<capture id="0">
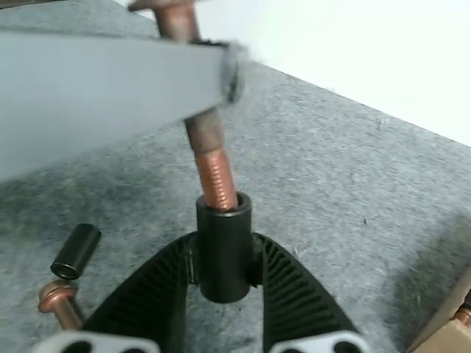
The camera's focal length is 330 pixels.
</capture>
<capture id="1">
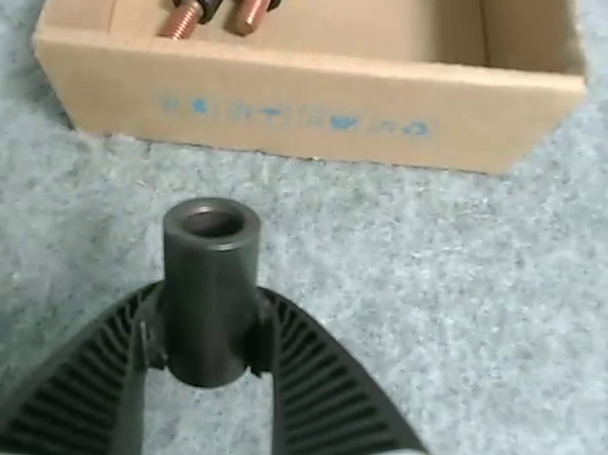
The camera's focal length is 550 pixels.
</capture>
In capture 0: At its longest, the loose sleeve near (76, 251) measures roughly 3.8 cm.
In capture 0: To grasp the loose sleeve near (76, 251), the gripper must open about 1.8 cm.
